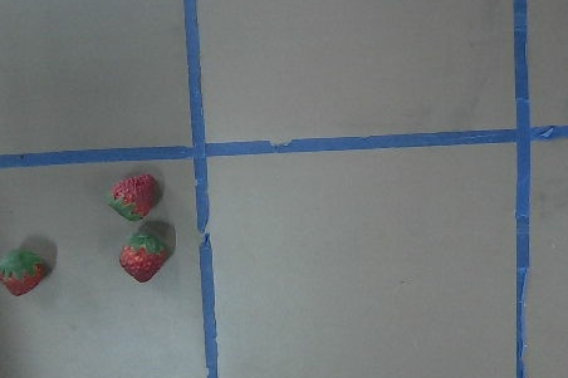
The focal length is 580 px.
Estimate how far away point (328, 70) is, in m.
0.433
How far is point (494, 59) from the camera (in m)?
0.429
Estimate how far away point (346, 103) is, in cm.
43.6
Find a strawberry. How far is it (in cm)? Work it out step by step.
Location: (133, 196)
Opposite edges: (119, 213), (150, 176)
Apparent size = √((150 − 119)² + (213 − 176)²) = 48 px
Real size ≈ 3.5 cm
Distance from the camera = focal length × real size ÷ apparent size = 580 × 3.5 ÷ 48 = 42.3 cm
